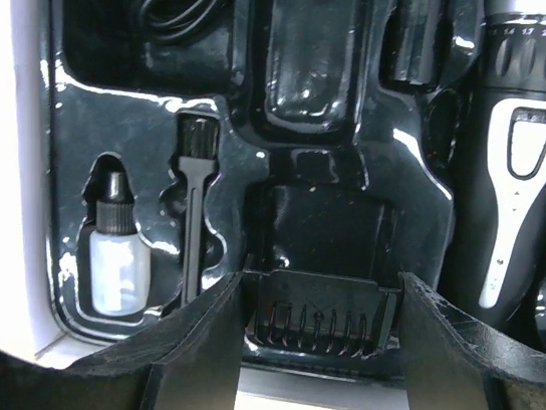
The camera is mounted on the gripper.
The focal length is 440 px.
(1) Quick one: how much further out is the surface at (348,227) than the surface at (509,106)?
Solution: The surface at (348,227) is farther by 2.4 cm.
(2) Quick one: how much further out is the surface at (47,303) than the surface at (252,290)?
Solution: The surface at (47,303) is farther by 3.3 cm.
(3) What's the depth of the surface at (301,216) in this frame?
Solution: Looks like 15.9 cm.
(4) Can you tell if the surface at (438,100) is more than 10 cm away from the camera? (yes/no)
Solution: Yes
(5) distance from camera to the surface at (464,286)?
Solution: The camera is 15.2 cm from the surface at (464,286).
